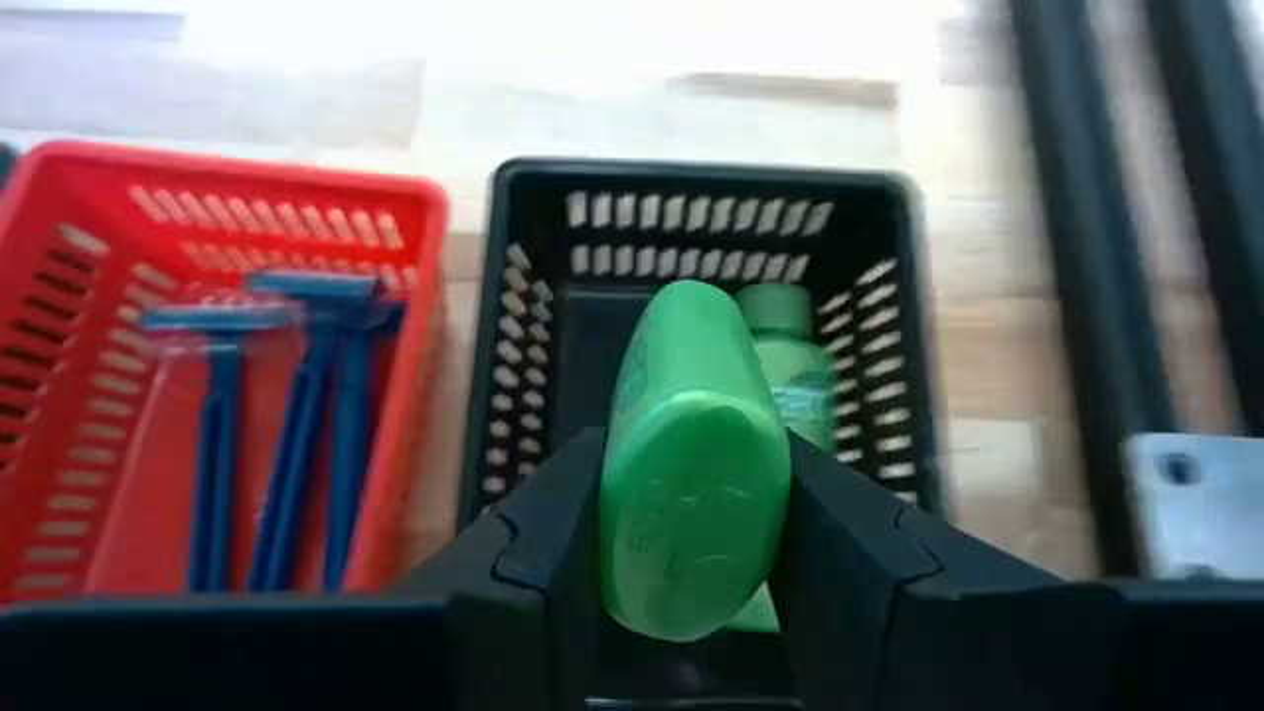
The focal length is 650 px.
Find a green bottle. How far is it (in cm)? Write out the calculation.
Position in the image: (696, 471)
Edge pixels: (607, 449), (789, 477)
Size in pixels = sqrt((789 - 607)^2 + (477 - 449)^2) = 184 px
True size: about 2.4 cm
Depth = focal length * true size / size in pixels = 650 * 2.4 / 184 = 8.5 cm
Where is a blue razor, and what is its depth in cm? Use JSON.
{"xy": [226, 322], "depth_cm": 19.8}
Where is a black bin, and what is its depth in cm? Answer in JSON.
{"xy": [613, 228], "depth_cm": 19.3}
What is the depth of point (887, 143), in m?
0.24
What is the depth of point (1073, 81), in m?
0.23
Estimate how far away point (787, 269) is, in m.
0.20
